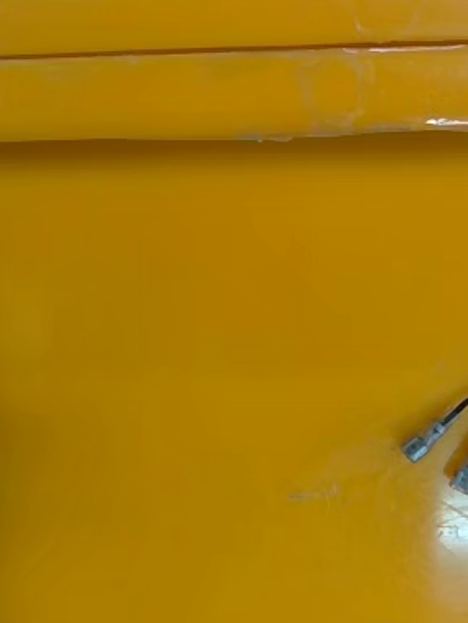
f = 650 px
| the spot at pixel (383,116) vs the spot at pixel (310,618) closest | spot at pixel (383,116) |
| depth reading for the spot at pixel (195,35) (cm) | 12.2 |
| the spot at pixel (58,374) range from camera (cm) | 22.0 |
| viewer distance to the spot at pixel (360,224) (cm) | 20.2 |
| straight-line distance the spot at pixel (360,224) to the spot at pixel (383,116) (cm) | 7.4 |
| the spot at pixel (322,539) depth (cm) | 24.5 |
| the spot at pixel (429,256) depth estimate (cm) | 20.6 |
